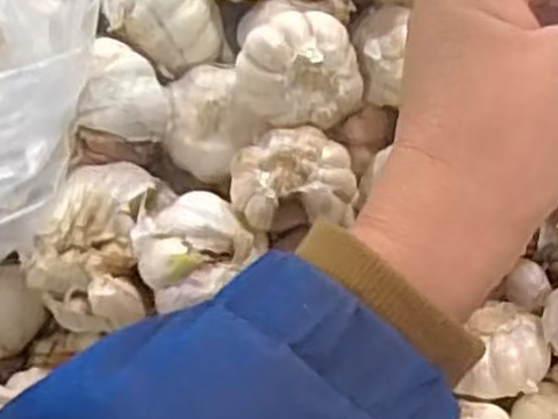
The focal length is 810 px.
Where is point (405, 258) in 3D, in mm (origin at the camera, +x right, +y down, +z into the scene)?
(33, 13, 211)

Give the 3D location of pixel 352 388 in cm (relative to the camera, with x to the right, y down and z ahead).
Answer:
(1.9, 4.4, 20.1)

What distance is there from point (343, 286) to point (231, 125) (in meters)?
0.137

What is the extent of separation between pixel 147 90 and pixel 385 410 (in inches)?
6.81

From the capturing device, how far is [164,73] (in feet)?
1.132

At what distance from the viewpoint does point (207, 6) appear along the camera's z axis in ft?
1.113

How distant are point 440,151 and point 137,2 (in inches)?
6.66

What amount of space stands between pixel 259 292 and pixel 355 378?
0.035 m

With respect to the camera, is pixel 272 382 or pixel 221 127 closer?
pixel 272 382

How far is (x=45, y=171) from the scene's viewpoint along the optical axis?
1.000 ft

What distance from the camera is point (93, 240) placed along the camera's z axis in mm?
313

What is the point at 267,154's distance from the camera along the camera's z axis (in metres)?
0.310

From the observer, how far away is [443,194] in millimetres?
211

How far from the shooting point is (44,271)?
0.313 meters

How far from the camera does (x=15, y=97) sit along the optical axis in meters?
0.281

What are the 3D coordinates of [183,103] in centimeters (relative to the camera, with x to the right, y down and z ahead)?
(-3.6, -4.3, 33.7)

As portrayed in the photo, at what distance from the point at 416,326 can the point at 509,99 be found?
2.54 inches

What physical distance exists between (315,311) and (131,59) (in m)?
0.155

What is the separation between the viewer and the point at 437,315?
0.686 ft
